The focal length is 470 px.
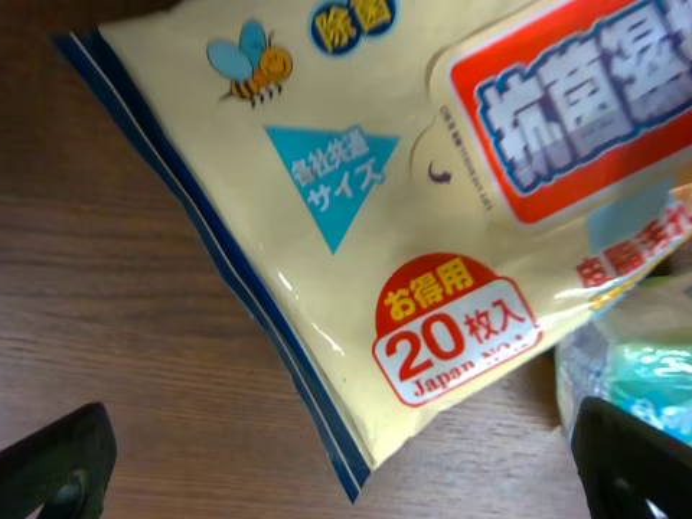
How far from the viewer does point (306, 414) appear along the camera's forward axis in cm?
16.1

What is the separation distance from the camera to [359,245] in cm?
12.1

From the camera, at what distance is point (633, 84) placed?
112 mm

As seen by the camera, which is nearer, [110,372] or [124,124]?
[124,124]

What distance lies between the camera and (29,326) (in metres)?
0.142

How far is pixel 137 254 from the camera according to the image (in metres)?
0.140

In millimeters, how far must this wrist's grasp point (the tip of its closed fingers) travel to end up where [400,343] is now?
33

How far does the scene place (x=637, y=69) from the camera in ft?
0.367

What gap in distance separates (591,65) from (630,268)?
50 mm

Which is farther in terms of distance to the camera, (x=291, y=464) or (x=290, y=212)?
(x=291, y=464)

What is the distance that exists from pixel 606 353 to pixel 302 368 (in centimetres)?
8.6

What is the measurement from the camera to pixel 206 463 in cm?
16.2

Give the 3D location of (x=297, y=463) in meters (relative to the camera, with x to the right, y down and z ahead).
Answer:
(-0.017, 0.072, 0.166)

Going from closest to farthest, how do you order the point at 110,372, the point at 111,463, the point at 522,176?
1. the point at 111,463
2. the point at 522,176
3. the point at 110,372

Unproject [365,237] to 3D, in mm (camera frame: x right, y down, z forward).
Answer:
(5, -6, 121)

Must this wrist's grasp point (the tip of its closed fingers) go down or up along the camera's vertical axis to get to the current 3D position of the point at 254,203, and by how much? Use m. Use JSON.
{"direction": "up", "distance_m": 0.048}

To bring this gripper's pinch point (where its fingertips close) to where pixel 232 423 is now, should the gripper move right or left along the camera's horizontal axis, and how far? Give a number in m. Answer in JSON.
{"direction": "left", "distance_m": 0.038}

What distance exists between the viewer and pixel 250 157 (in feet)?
0.377

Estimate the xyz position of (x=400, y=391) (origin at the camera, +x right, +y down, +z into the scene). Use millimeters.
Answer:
(15, 36, 126)

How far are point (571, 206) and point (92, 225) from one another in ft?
0.433

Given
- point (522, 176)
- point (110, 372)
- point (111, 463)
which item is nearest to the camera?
point (111, 463)

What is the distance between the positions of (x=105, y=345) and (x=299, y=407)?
0.214 feet

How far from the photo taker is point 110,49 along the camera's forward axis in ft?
0.372

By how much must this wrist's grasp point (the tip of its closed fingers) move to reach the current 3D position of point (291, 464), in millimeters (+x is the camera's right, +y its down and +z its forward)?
(-18, 39, 70)

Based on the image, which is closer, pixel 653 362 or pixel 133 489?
pixel 653 362

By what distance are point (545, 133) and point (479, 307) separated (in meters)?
0.046
